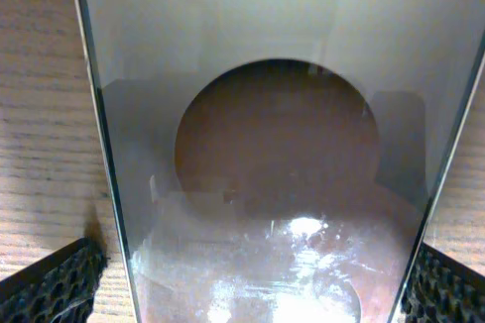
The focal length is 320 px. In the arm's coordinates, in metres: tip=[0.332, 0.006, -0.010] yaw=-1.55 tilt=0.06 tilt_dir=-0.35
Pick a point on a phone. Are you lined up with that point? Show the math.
Phone: at (285, 75)
Spot straight below the gripper: (248, 258)
Offset right in the image ≈ 0.008 m
Offset up in the image ≈ 0.055 m
Image right, in the arm's axes = (cos(yaw), sin(yaw)) = (cos(-1.55), sin(-1.55)) = (0.021, -1.000)
Image up, in the arm's axes = (-sin(yaw), cos(yaw)) = (1.000, 0.021)
Move = offset right × image right + offset up × image up = 0.008 × (0.021, -1.000) + 0.055 × (1.000, 0.021) = (0.055, -0.007) m
Goal = tip + move = (0.332, 0.006) + (0.055, -0.007) = (0.387, -0.001) m
Length of the move = √(0.055² + (-0.007)²) = 0.055 m
Lined up (within 0.02 m)? 0.055 ≥ 0.02, so no
